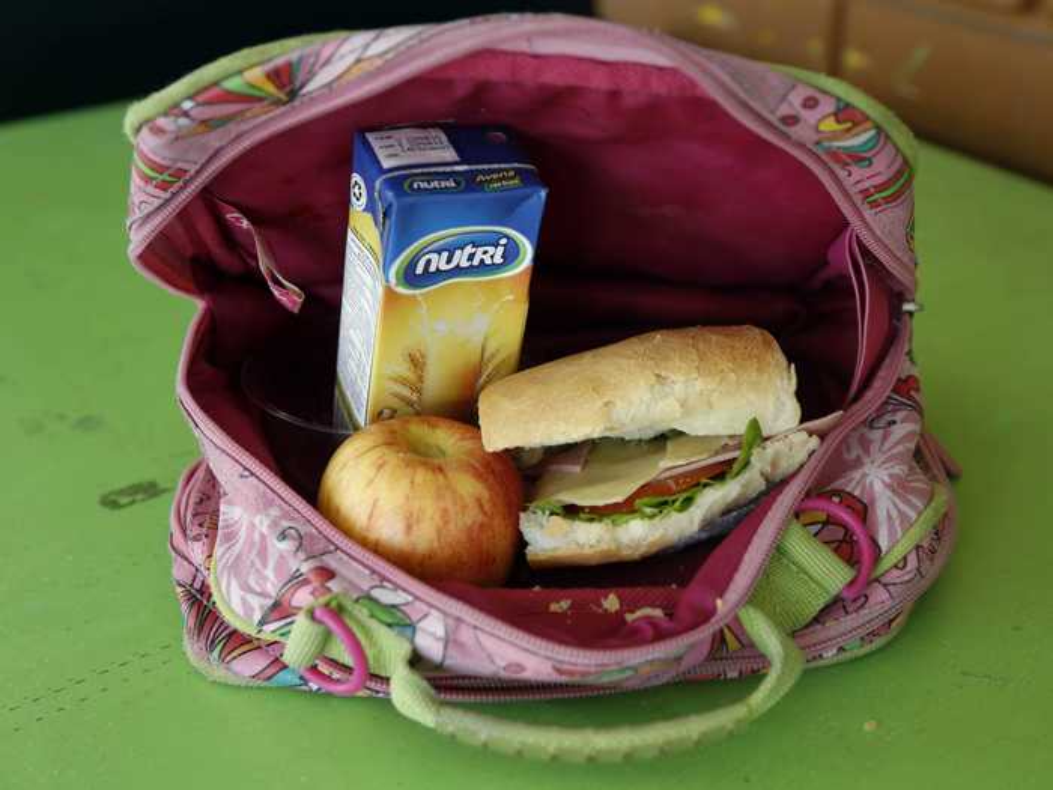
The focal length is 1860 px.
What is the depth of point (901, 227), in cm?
68.1
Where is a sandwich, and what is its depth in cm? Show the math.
Location: (647, 441)
Edges: (524, 474), (795, 396)
Apparent span = sqrt((795 - 524)**2 + (474 - 396)**2) = 282 px
Physical span ~ 10.4 cm
Distance = focal length * physical span / apparent span = 1860 * 10.4 / 282 = 68.6 cm
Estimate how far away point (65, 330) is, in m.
0.898
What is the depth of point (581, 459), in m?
0.706
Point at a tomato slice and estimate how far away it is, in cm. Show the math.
Location: (661, 488)
Edges: (581, 512), (733, 462)
Apparent span = sqrt((733 - 581)**2 + (512 - 462)**2) = 160 px
Physical span ~ 5.9 cm
Distance = focal length * physical span / apparent span = 1860 * 5.9 / 160 = 68.6 cm
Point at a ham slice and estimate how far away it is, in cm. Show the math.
Location: (734, 447)
Edges: (656, 477), (843, 414)
Apparent span = sqrt((843 - 656)**2 + (477 - 414)**2) = 197 px
Physical span ~ 7.3 cm
Distance = focal length * physical span / apparent span = 1860 * 7.3 / 197 = 68.9 cm
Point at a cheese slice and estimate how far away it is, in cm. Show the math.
Location: (625, 468)
Edges: (531, 498), (737, 437)
Apparent span = sqrt((737 - 531)**2 + (498 - 437)**2) = 215 px
Physical span ~ 8.1 cm
Distance = focal length * physical span / apparent span = 1860 * 8.1 / 215 = 70.1 cm
